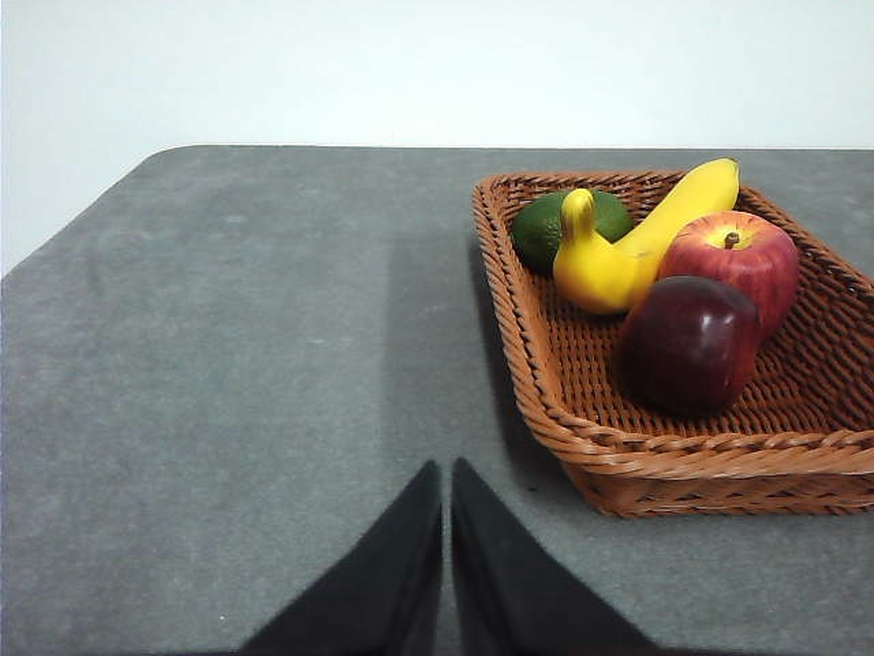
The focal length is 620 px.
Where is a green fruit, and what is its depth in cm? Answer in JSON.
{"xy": [540, 226], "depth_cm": 40.4}
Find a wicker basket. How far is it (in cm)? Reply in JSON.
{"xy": [548, 398], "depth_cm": 23.0}
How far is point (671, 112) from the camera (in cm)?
70.0
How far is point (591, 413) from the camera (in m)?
0.307
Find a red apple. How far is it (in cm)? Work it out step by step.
Pixel: (729, 260)
Edge pixels: (683, 229), (793, 300)
Apparent span = sqrt((793 - 683)**2 + (300 - 229)**2) = 131 px
Actual span ~ 6.6 cm
Depth = focal length * actual span / apparent span = 620 * 6.6 / 131 = 31.2 cm
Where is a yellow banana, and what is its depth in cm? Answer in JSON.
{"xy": [642, 241], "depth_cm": 36.6}
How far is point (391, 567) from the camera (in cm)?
8.3
